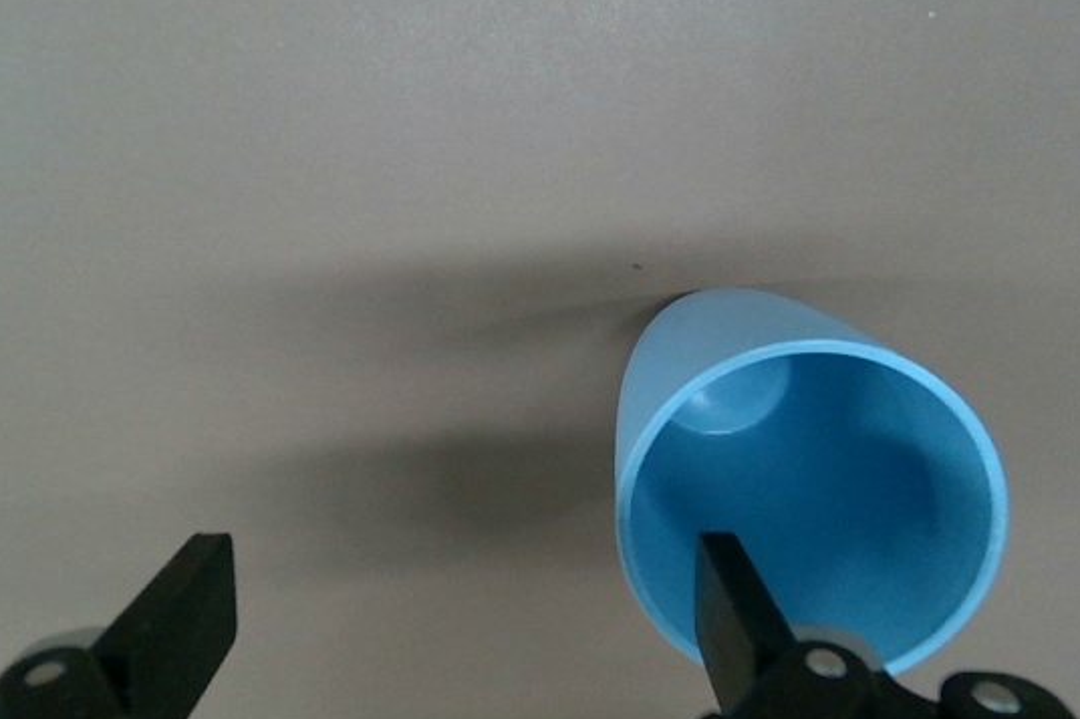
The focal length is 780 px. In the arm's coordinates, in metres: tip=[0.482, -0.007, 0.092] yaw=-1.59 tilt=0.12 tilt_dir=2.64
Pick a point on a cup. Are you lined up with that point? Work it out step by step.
Cup: at (752, 387)
Going straight down, the gripper lands at: (500, 388)
Gap right in the image ≈ 0.082 m
Gap up in the image ≈ 0.001 m
Image right, in the arm's axes = (cos(yaw), sin(yaw)) = (cos(-1.59), sin(-1.59)) = (-0.019, -1.000)
Image up, in the arm's axes = (-sin(yaw), cos(yaw)) = (1.000, -0.019)
Move = gap right × image right + gap up × image up = 0.082 × (-0.019, -1.000) + 0.001 × (1.000, -0.019) = (-0.001, -0.082) m
Goal = tip + move = (0.482, -0.007) + (-0.001, -0.082) = (0.481, -0.089) m
Distance to move = √((-0.001)² + (-0.082)²) = 0.082 m
Lined up (within 0.02 m)? 0.082 ≥ 0.02, so no
